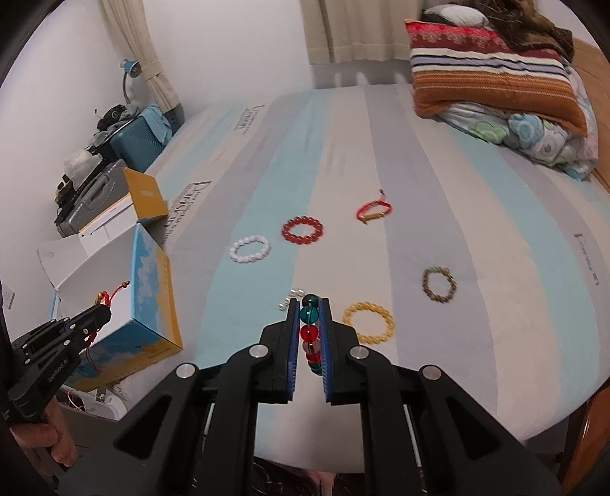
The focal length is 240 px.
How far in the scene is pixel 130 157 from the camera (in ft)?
2.733

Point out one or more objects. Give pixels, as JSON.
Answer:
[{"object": "multicoloured bead bracelet", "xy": [310, 324]}]

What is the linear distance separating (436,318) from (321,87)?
3.874ft

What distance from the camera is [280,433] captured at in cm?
22.9

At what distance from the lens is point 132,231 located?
36.8 cm

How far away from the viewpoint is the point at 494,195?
0.414m

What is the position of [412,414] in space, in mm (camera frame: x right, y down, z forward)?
(31, 51, 54)

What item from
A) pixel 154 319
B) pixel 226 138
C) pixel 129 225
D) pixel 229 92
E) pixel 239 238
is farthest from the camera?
pixel 229 92

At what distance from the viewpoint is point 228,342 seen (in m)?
0.317

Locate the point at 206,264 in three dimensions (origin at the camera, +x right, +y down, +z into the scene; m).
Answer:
(-0.204, 0.030, 0.423)

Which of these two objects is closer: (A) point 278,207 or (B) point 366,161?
(A) point 278,207

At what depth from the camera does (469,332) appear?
0.857 feet

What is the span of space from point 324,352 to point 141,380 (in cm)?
42.3

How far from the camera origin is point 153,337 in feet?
0.869

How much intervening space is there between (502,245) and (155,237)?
78.3cm

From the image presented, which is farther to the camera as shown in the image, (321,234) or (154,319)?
(321,234)

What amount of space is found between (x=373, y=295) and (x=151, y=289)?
1.150 feet

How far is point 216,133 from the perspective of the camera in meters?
0.896
